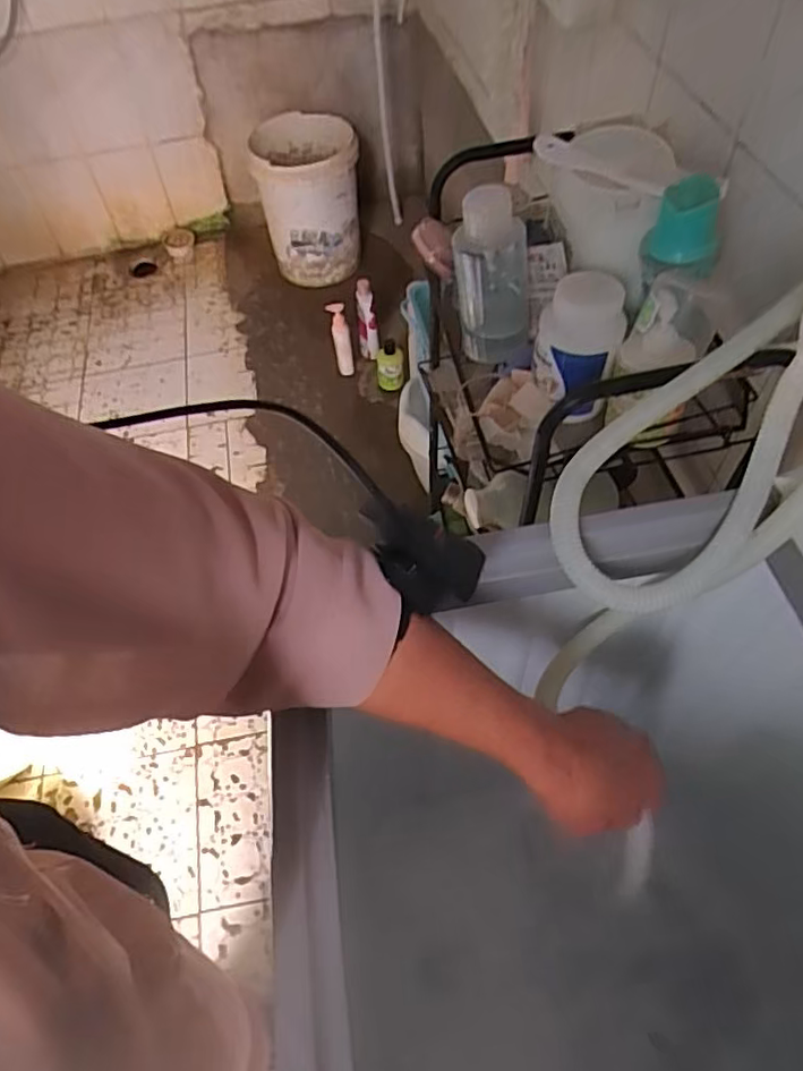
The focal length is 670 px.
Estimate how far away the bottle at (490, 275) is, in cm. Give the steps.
Endpoints: (485, 184), (497, 366)
Physical span ≈ 19.5 cm
Span in pixels = √((497 - 485)² + (366 - 184)²) = 182 px
Depth = focal length × physical span / span in pixels = 670 × 19.5 / 182 = 71.8 cm
